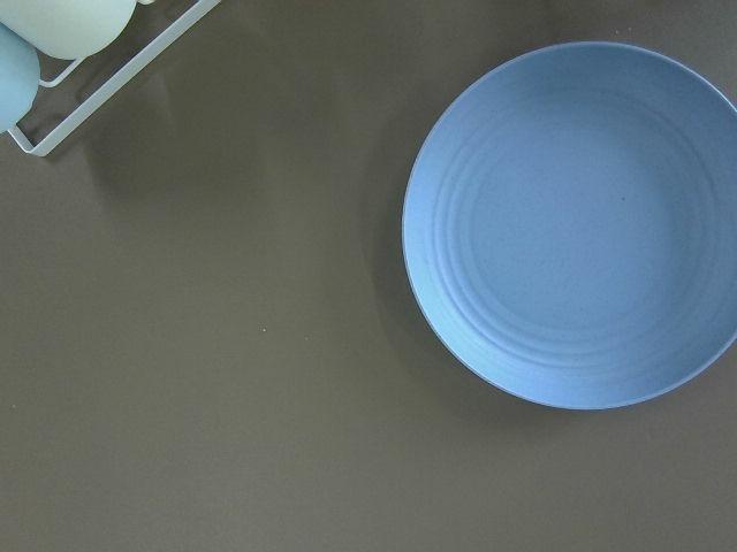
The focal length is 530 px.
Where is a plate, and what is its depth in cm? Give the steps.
Location: (576, 224)
Edge pixels: (569, 43), (569, 408)
Span in pixels = 408 - 43 = 365 px
Physical span ≈ 22.9 cm
Depth = focal length * physical span / span in pixels = 530 * 22.9 / 365 = 33.3 cm
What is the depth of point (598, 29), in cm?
34.9
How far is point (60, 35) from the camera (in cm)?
26.8
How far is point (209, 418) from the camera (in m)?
0.380
